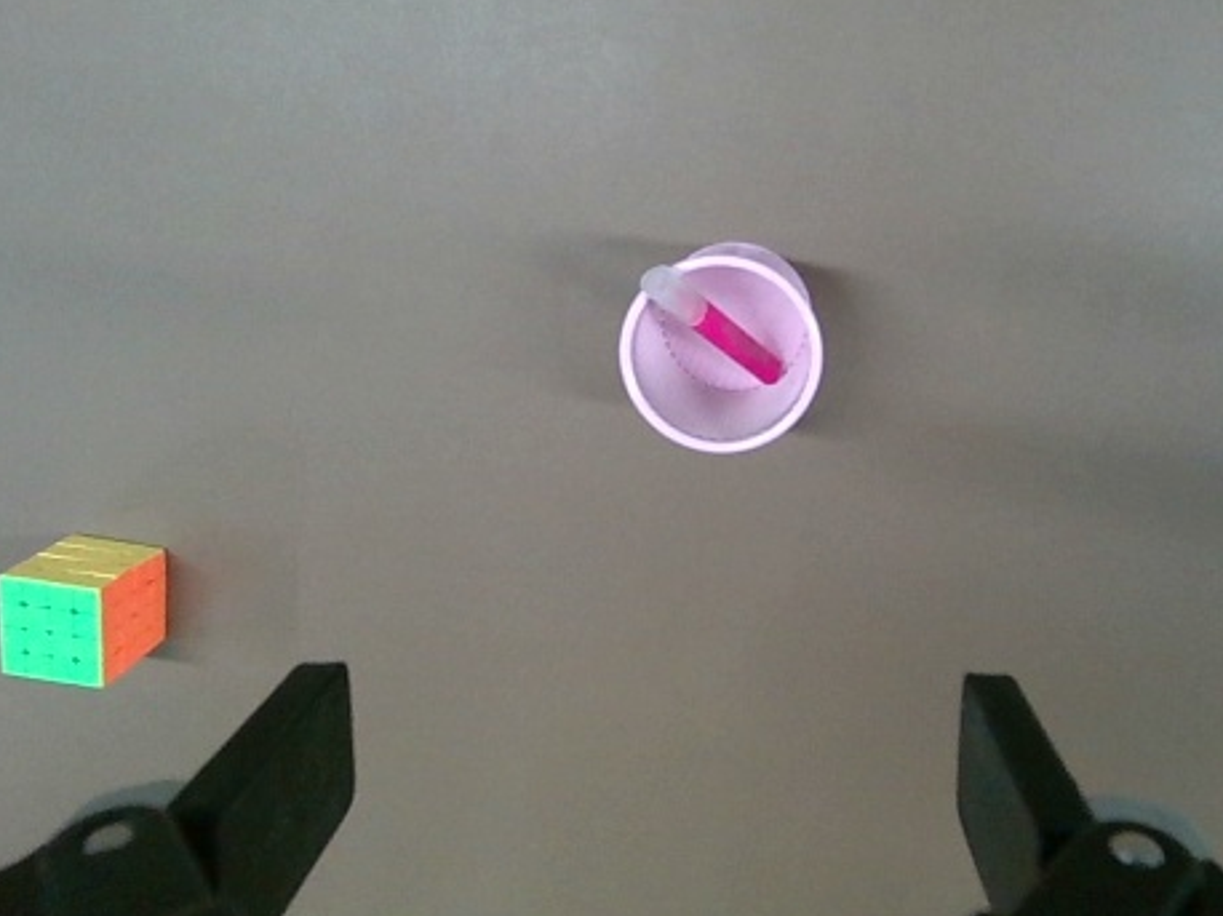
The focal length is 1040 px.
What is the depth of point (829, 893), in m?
0.620
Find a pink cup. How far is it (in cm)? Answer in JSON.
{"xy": [687, 385], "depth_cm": 54.4}
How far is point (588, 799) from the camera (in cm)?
62.1
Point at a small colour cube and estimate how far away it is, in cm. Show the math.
Pixel: (81, 610)
Opposite edges: (77, 684), (85, 534)
Size in the image = √((85 − 77)² + (684 − 534)²) = 150 px
True size ≈ 8.8 cm
Distance = focal length × true size / size in the image = 1040 × 8.8 / 150 = 61.0 cm
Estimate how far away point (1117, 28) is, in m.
0.510
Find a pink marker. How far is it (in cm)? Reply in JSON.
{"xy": [668, 289], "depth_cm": 44.6}
